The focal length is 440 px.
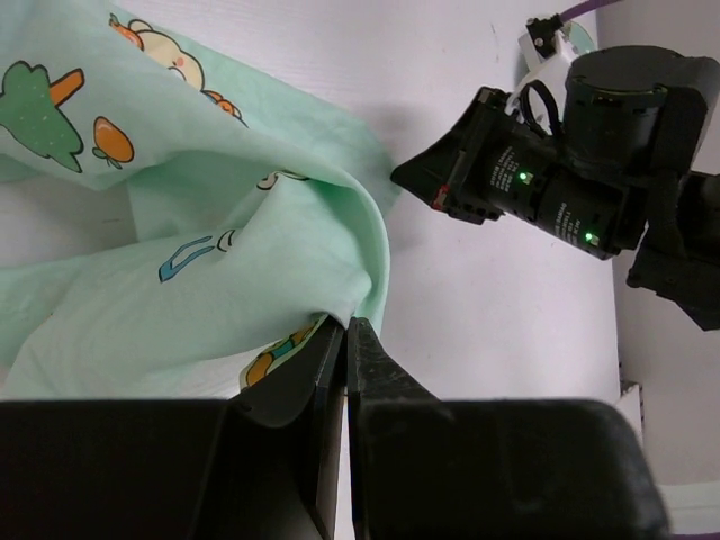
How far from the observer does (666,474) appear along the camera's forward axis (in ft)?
2.599

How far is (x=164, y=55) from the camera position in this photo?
284mm

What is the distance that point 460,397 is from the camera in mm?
493

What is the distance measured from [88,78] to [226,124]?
0.080 metres

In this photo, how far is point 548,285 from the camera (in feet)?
1.965

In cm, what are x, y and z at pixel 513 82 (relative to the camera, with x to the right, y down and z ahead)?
(18.3, -23.5, 53.2)

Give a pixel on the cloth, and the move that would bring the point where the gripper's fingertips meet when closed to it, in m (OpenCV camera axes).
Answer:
(226, 271), offset (-0.054, -0.018, 0.043)

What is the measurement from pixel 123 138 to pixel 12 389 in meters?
0.152

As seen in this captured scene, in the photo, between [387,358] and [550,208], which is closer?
[387,358]

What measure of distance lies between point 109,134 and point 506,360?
477mm

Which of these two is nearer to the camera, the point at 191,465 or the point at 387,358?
the point at 191,465

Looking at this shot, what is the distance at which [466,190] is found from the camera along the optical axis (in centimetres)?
33.4

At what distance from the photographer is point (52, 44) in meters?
0.231

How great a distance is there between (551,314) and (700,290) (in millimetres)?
377

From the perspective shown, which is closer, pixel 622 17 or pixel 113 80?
pixel 113 80

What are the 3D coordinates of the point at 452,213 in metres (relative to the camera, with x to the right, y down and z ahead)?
(0.071, -0.050, 0.347)

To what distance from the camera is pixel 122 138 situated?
0.235 meters

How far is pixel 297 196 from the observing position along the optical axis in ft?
0.629
